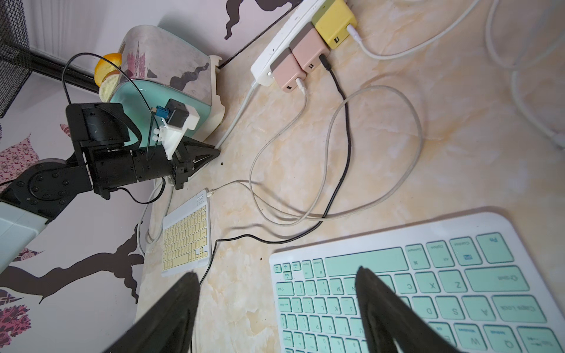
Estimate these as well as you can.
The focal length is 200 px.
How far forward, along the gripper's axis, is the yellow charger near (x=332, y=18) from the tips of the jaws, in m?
The yellow charger near (x=332, y=18) is 0.255 meters ahead.

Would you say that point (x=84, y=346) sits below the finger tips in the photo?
Yes.

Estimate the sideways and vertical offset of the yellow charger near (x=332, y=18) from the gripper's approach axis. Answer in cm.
The alignment correction needed for the yellow charger near (x=332, y=18) in the end effector's frame is 7.3 centimeters right and 13.8 centimeters up.

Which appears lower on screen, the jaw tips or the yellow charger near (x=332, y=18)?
In the picture, the jaw tips appear lower than the yellow charger near (x=332, y=18).

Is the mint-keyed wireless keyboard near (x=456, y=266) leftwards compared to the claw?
No

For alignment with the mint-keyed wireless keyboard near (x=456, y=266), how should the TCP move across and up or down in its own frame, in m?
Move the gripper 0.148 meters right and 0.051 meters down.

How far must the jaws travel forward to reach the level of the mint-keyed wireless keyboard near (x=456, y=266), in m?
0.051 meters.

